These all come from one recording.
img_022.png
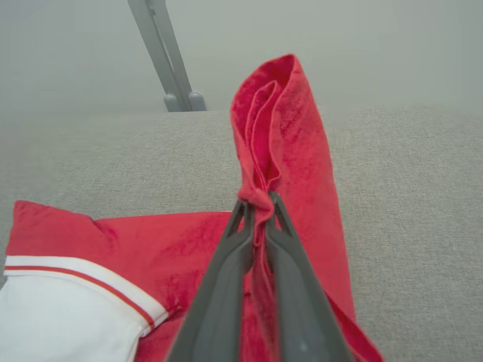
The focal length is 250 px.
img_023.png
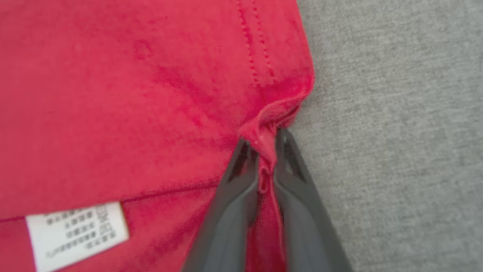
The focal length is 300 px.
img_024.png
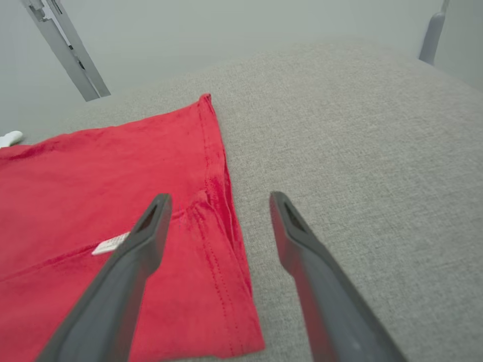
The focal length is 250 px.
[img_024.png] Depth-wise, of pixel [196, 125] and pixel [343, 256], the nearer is pixel [343, 256].
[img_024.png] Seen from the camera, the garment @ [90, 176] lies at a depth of 8.9 inches.
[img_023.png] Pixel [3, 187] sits 3.9 inches from the camera.
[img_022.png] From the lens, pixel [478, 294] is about 7.1 inches away.
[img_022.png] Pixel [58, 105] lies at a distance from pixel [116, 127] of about 21.6 inches.
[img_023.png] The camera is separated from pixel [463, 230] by 3.1 inches.
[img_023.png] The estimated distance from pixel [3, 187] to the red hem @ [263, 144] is 3.4 inches.
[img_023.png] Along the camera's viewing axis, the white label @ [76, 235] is 3.7 inches out.
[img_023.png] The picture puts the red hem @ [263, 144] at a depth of 3.4 inches.
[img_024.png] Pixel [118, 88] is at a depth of 26.4 inches.
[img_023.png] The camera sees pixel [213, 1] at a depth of 3.9 inches.
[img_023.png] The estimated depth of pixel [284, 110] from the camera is 3.6 inches.
